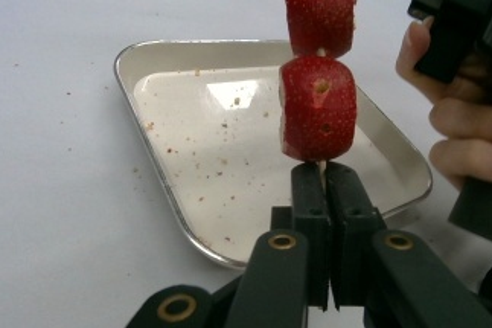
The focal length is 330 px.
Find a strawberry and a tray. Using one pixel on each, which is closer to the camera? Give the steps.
Strawberry: at (316, 78), depth ≈ 8.3 cm
Tray: at (200, 84), depth ≈ 20.6 cm
Compare the depths: 8.3 < 20.6
Closer to the camera: strawberry
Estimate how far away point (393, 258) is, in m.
0.06
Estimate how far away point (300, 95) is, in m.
0.08
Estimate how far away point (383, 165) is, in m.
0.21
